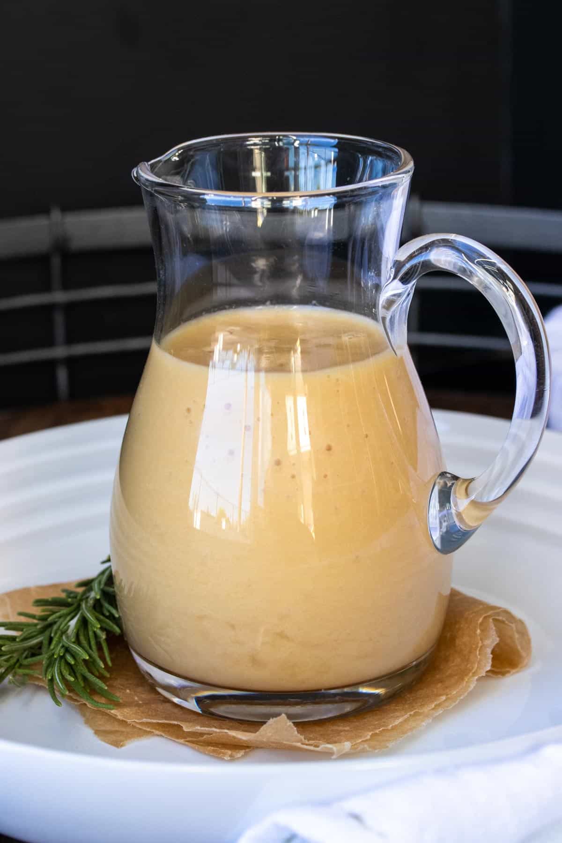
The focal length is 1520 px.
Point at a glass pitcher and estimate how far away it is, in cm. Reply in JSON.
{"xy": [296, 432], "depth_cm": 33.8}
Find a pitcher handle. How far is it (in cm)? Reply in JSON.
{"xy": [531, 373], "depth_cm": 34.1}
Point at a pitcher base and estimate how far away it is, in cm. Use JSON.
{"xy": [280, 700], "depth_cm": 34.9}
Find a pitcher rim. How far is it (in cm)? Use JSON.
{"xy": [200, 192], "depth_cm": 33.2}
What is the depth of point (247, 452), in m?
0.339
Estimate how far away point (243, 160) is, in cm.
38.4
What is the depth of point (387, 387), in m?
0.353
